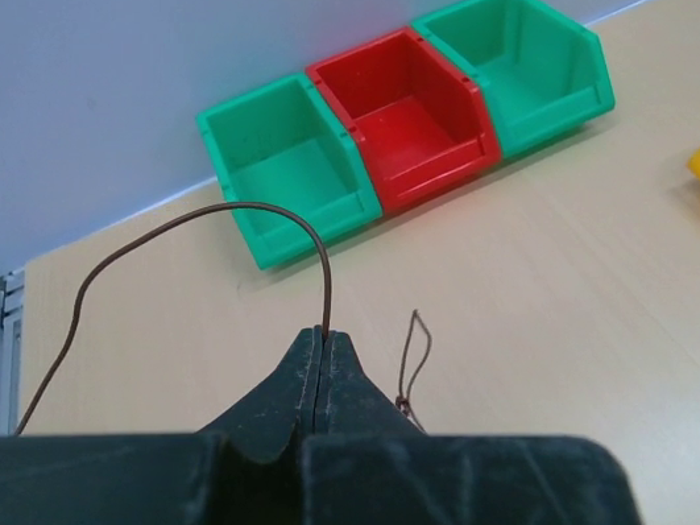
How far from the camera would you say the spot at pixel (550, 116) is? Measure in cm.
I'd estimate 48 cm.
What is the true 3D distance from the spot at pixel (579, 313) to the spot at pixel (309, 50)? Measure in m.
About 0.36 m.
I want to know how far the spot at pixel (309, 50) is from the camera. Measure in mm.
Roughly 529 mm.
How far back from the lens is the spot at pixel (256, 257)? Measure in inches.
18 in.
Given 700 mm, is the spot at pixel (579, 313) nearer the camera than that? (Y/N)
Y
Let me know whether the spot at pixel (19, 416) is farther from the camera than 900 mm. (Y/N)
N
